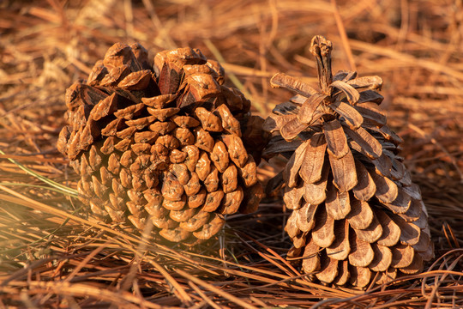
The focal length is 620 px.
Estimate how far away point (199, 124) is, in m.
0.223
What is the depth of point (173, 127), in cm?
22.0
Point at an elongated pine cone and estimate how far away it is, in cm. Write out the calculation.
Location: (345, 180)
Opposite edges: (313, 39), (378, 283)
Size in the image = √((378 − 313)² + (283 − 39)²) = 253 px
Physical size ≈ 9.1 cm
Depth = focal length × physical size ÷ size in the image = 620 × 9.1 ÷ 253 = 22.3 cm
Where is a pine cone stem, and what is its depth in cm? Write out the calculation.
Location: (322, 61)
Opposite edges: (319, 35), (327, 93)
Size in the image = √((327 − 319)² + (93 − 35)²) = 59 px
Physical size ≈ 2.1 cm
Depth = focal length × physical size ÷ size in the image = 620 × 2.1 ÷ 59 = 22.1 cm
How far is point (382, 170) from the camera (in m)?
0.220
